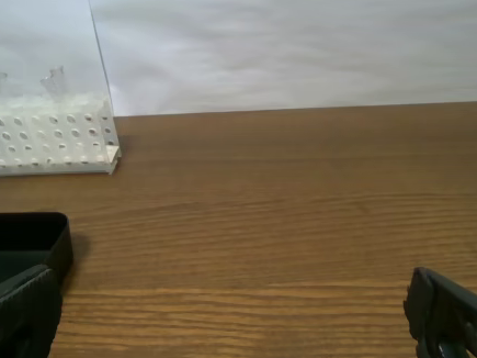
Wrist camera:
Operator: Which border of the frame, right or left, lies nearest the rack at (x=36, y=136)?
A: right
B: left
Robot: B
Operator: Suppose the photo fades out column by column, beginning on the left. Is the rack at (x=36, y=136) gone before the middle of the picture?
A: no
B: yes
Robot: B
